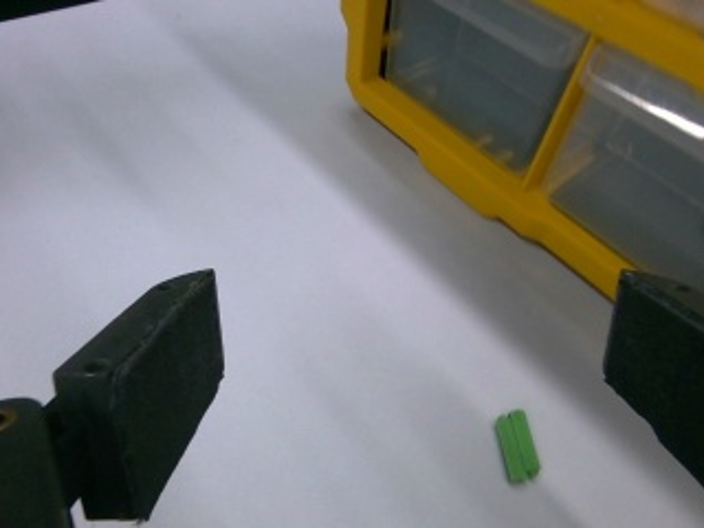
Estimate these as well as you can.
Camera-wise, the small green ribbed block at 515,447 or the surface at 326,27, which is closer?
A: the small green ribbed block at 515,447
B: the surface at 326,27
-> A
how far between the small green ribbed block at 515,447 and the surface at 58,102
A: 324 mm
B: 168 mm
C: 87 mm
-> A
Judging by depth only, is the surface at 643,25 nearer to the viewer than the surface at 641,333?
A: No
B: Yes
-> A
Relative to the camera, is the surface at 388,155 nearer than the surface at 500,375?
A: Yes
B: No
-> B
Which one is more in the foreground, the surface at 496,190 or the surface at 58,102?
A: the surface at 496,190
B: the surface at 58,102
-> A
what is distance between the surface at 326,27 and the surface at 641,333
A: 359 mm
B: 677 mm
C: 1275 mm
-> A
